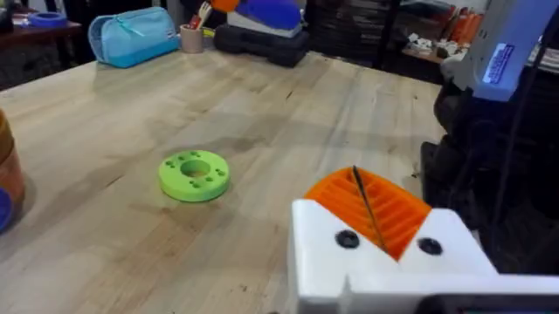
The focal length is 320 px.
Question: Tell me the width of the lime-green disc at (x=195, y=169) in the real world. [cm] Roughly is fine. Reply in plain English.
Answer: The physical width of the lime-green disc at (x=195, y=169) comes out to 9 cm.

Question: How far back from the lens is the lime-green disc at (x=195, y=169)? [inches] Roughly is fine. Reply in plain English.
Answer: The depth of the lime-green disc at (x=195, y=169) is 17 in.

